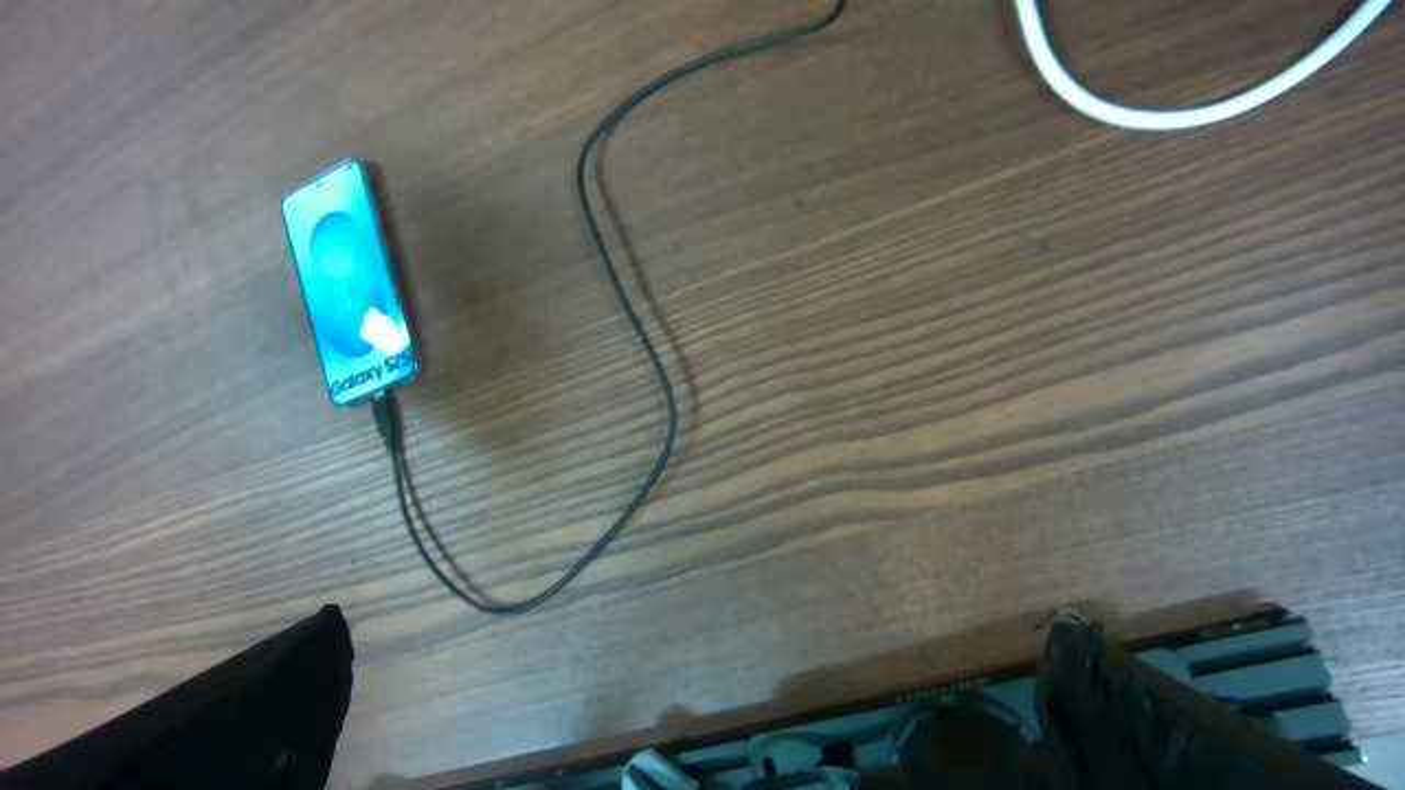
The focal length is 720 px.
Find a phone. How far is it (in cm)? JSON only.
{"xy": [358, 319], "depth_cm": 44.0}
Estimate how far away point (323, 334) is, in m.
0.45
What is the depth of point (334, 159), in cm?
45.9
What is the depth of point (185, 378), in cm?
49.1
